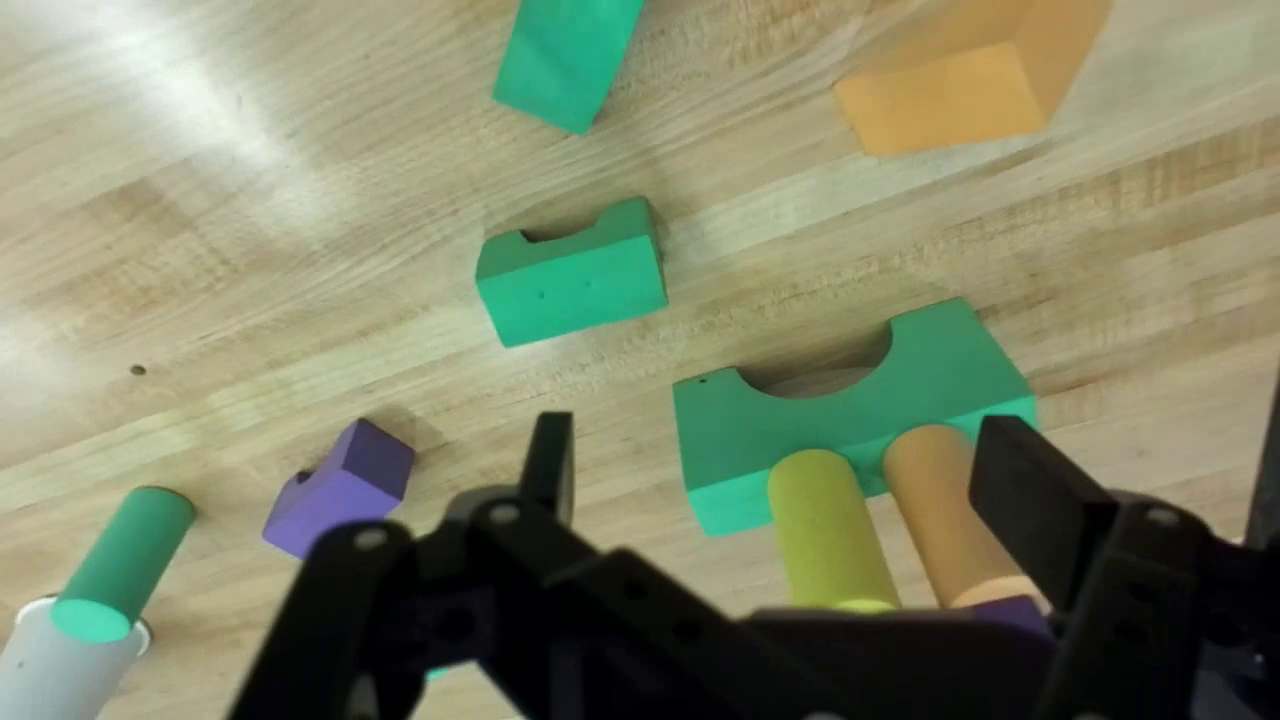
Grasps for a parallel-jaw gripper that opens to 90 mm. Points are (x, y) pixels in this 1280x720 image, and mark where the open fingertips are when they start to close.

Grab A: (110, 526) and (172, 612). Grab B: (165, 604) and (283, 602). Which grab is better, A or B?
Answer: A

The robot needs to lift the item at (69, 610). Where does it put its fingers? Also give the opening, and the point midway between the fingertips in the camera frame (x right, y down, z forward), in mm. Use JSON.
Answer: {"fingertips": [[58, 552], [178, 590]], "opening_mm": 58, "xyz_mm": [-273, 111, 386]}

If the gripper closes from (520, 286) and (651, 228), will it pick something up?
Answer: No

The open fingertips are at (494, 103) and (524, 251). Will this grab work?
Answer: No

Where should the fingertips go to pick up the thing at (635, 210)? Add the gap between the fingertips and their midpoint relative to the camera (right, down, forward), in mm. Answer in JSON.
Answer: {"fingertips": [[536, 176], [605, 333]], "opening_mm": 85, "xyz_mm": [-30, -45, 328]}

